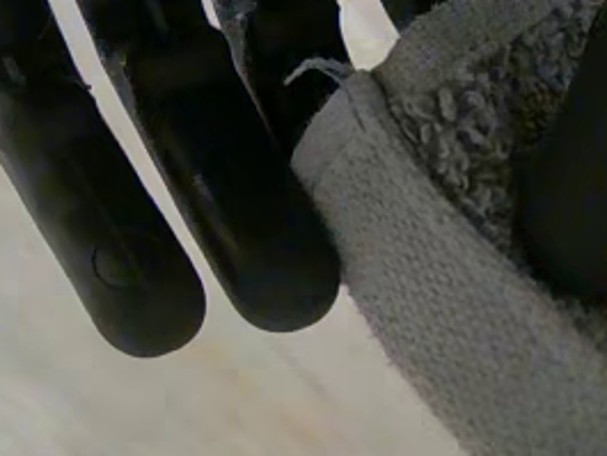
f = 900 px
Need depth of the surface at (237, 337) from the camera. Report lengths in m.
0.654 meters.
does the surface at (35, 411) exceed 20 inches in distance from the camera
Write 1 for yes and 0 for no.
1
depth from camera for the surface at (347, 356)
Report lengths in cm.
61.5 centimeters.
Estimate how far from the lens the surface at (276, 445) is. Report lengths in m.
0.599 meters.
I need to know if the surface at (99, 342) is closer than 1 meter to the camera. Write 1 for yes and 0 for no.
1
